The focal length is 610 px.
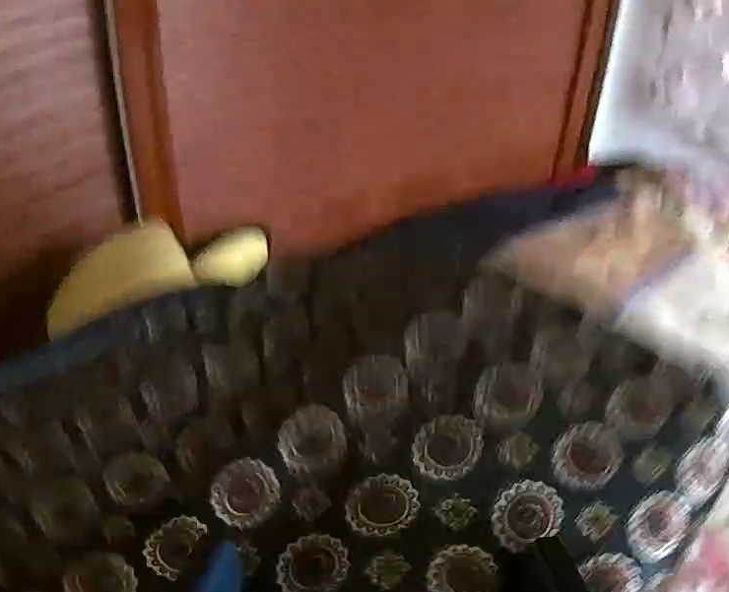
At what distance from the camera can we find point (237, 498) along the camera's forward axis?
0.146 metres

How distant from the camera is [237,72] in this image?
0.589 meters

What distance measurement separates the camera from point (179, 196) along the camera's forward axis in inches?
24.47

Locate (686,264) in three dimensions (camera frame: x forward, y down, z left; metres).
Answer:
(0.818, -0.061, -0.469)

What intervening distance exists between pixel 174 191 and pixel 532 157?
59.3cm

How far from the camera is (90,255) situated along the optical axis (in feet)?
1.484

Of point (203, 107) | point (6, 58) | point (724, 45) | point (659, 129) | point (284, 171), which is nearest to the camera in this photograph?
point (6, 58)

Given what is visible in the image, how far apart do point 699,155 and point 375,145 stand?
4.337ft

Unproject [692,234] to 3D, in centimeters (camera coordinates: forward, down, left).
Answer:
(87.2, -11.3, -51.1)

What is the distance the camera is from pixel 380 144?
76.2cm

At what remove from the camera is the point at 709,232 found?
2.899 feet

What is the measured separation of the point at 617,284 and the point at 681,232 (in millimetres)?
215

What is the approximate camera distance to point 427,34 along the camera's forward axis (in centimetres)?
70.9

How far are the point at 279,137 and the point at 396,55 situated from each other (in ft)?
0.579

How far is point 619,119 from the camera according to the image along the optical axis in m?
1.805

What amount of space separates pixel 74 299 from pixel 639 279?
2.261 ft

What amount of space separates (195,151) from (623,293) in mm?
547

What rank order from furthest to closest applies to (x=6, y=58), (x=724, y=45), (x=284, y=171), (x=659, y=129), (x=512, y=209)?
1. (x=659, y=129)
2. (x=724, y=45)
3. (x=512, y=209)
4. (x=284, y=171)
5. (x=6, y=58)

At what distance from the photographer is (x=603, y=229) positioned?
33.67 inches

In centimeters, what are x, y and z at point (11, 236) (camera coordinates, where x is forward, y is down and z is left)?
(53.8, -7.1, 34.7)

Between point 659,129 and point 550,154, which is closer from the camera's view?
point 550,154

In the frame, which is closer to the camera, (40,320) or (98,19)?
(98,19)

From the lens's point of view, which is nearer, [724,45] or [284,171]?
[284,171]
